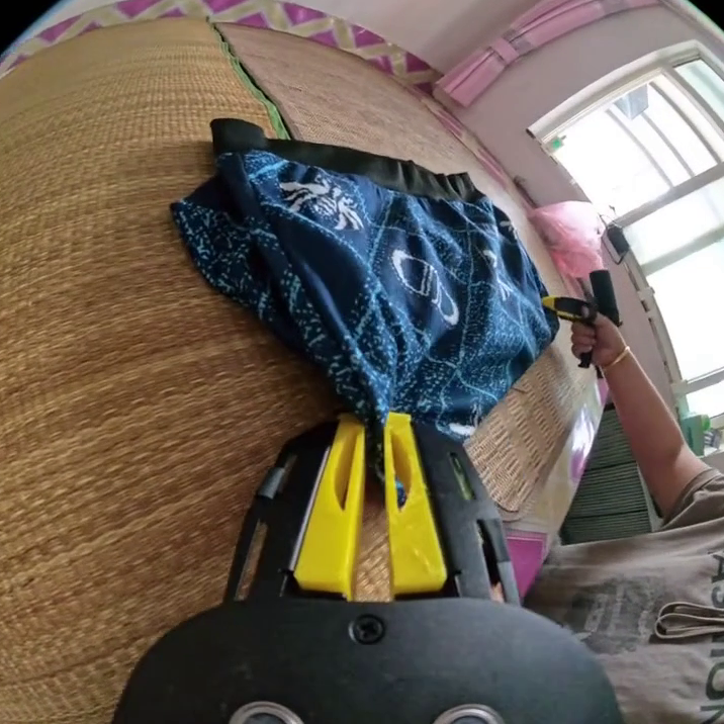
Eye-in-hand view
Camera-to-spot at pixel (573, 369) range in cm? Round it.
61

Which of these is closer to the viewer: the spot at pixel (199, 534) or the spot at pixel (399, 270)?
spot at pixel (199, 534)

what is distance of the spot at pixel (574, 451) to the camera
Give it in cm. Round it.
45

